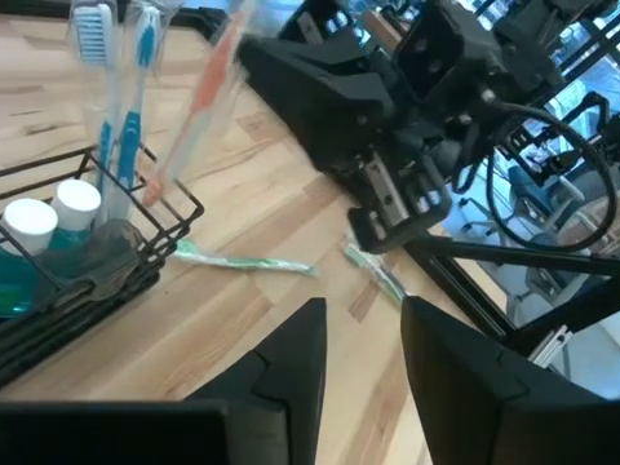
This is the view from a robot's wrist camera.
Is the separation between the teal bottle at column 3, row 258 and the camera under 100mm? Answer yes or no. no
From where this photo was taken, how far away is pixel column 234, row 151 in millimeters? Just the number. 537
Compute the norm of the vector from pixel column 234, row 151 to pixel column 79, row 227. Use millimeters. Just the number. 313
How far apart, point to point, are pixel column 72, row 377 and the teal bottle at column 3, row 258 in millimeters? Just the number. 95
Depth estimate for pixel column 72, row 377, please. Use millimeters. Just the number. 276
